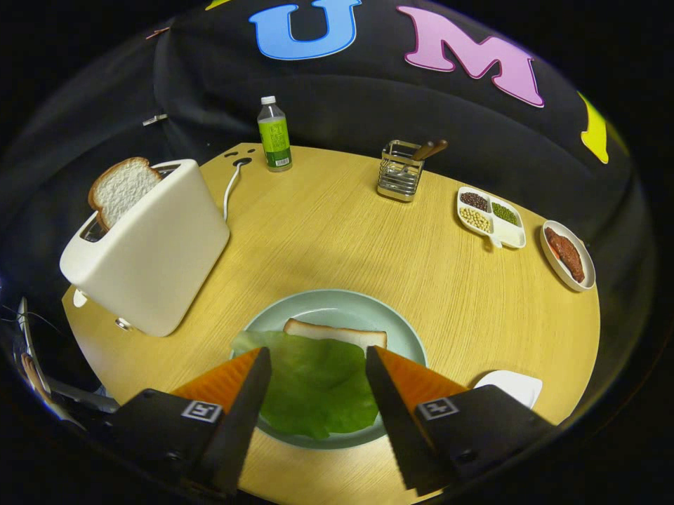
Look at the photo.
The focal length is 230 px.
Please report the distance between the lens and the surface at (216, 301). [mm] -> I'd estimate 268 millimetres.
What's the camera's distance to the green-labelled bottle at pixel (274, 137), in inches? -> Its depth is about 16.7 inches.
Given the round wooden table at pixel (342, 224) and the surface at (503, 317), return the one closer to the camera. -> That would be the surface at (503, 317).
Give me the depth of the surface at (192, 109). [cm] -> About 58.8 centimetres from the camera.
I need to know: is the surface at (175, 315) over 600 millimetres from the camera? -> No.
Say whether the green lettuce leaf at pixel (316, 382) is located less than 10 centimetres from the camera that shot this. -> No.
